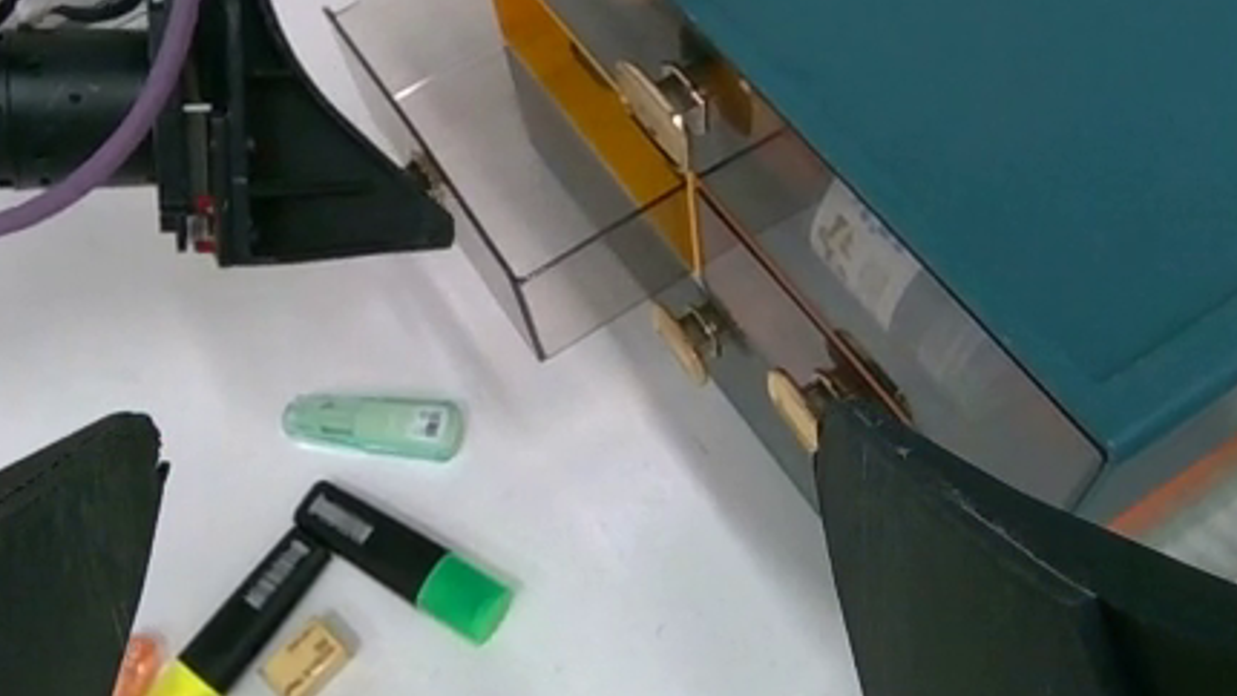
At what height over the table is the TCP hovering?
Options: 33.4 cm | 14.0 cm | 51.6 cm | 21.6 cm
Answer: 33.4 cm
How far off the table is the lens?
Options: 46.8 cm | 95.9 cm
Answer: 46.8 cm
